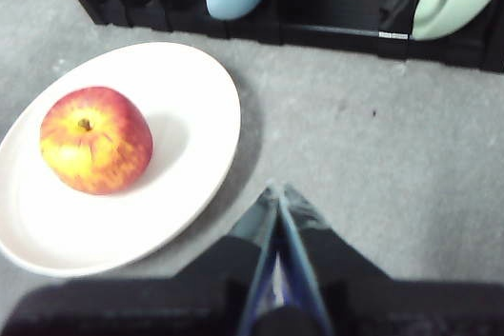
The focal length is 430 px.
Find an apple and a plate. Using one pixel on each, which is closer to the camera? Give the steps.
Apple: pixel (95, 139), depth ≈ 27.5 cm
Plate: pixel (186, 94), depth ≈ 36.1 cm
Compare the depths: 27.5 < 36.1
Closer: apple
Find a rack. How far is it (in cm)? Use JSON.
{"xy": [349, 9], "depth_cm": 38.5}
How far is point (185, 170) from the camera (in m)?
0.320
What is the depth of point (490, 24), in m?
0.291
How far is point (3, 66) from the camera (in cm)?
45.8
